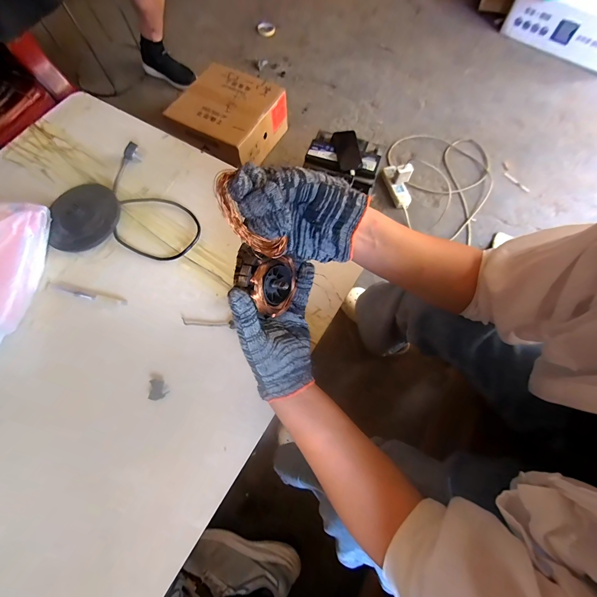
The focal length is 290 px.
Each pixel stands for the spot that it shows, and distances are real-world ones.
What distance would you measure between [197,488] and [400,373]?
0.635m

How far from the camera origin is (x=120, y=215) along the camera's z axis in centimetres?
54.9

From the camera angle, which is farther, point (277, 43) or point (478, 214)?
point (277, 43)

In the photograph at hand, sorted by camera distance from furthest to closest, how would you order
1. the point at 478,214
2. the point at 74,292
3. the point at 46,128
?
1. the point at 478,214
2. the point at 46,128
3. the point at 74,292

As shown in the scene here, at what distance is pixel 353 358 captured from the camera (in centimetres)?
87.3

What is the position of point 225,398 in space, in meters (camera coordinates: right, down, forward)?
(-0.112, 0.153, 0.446)

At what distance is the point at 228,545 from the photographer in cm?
68.1

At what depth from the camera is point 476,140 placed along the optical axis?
112.1 cm

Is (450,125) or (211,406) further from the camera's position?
(450,125)

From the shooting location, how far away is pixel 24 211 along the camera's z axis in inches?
19.77

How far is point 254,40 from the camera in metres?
1.414

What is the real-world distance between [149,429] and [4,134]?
111.6 centimetres

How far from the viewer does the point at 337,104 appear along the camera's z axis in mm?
1217

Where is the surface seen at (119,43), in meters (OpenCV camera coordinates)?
(-0.844, -1.204, 1.375)

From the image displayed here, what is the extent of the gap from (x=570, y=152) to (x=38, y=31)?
214.0 cm

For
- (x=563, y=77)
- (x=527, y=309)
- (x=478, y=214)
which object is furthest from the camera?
(x=563, y=77)

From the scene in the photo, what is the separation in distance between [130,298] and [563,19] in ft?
6.108

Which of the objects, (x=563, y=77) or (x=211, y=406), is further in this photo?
(x=563, y=77)

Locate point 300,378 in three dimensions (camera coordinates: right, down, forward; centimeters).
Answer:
(0.2, 9.0, 32.7)

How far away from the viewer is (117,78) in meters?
1.486

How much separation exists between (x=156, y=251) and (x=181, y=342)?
182 millimetres

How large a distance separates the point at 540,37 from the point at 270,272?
1763mm

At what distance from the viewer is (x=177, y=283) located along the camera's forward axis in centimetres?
50.7
